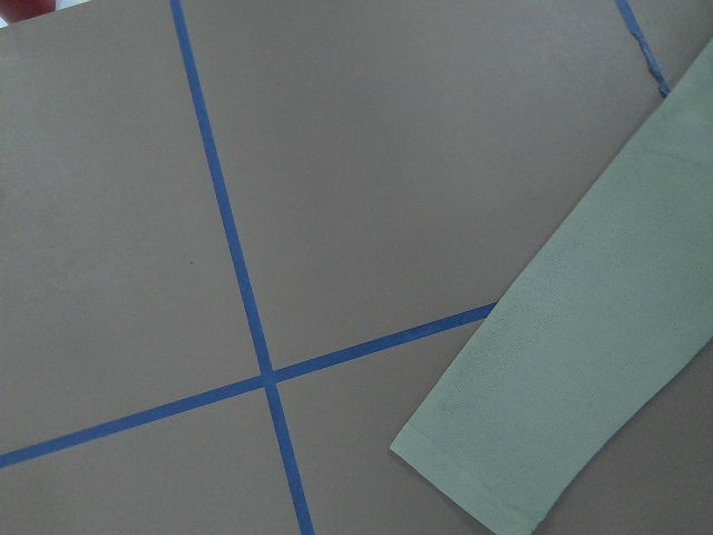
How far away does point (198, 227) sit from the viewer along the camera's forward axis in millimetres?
449

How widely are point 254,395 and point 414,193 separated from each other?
0.707 feet

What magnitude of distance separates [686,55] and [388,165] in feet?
0.949

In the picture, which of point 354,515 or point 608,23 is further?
point 608,23

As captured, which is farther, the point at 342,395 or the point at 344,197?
the point at 344,197

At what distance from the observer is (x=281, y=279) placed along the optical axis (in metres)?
0.437

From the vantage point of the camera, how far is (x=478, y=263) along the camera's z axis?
0.433 meters

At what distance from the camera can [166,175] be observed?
0.460 meters

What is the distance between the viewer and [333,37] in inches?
18.95

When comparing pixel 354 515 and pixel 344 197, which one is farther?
pixel 344 197

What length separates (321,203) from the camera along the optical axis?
449 mm

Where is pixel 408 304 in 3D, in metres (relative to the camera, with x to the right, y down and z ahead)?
(0.042, 0.028, 0.429)

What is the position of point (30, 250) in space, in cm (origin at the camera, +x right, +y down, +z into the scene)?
(-28.4, -1.8, 45.0)

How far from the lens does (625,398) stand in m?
0.406

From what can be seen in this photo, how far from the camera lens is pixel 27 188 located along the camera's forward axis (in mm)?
462

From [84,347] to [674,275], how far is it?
492mm

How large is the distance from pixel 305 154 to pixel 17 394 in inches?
12.33

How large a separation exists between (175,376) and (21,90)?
0.309 meters

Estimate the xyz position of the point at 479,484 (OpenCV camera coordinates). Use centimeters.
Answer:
(9.4, 16.3, 39.6)

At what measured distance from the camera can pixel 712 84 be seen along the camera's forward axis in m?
0.458

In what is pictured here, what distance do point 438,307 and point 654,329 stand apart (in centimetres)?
17.3
